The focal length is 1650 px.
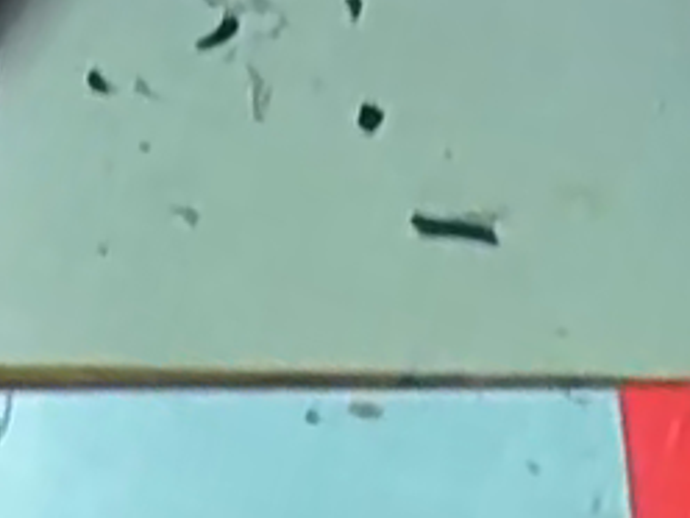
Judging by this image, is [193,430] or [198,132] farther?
[198,132]

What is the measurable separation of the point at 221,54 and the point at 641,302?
7.21 inches

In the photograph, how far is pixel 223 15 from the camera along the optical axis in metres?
0.64

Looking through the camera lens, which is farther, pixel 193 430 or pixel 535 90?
pixel 535 90

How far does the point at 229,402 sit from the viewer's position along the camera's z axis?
55.5 centimetres

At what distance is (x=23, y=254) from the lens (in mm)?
578

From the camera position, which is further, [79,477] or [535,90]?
[535,90]

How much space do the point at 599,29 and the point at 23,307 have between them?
245mm

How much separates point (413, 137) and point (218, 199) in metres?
0.08

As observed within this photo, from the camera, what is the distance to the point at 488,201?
0.59 metres

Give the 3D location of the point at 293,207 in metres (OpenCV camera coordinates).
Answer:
(-0.018, -0.018, 0.590)

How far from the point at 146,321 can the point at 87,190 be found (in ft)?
0.20

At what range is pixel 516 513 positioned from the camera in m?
0.54

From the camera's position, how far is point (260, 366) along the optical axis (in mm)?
560

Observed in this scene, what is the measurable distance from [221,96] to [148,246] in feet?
0.24

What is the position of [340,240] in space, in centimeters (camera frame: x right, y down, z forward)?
(-0.2, -0.6, 58.2)

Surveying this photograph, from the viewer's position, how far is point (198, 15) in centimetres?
63.5

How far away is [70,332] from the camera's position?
56.3 centimetres

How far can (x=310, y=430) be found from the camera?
0.55m

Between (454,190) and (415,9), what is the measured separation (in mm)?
86

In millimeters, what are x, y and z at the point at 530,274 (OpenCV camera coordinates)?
(64, 5, 581)
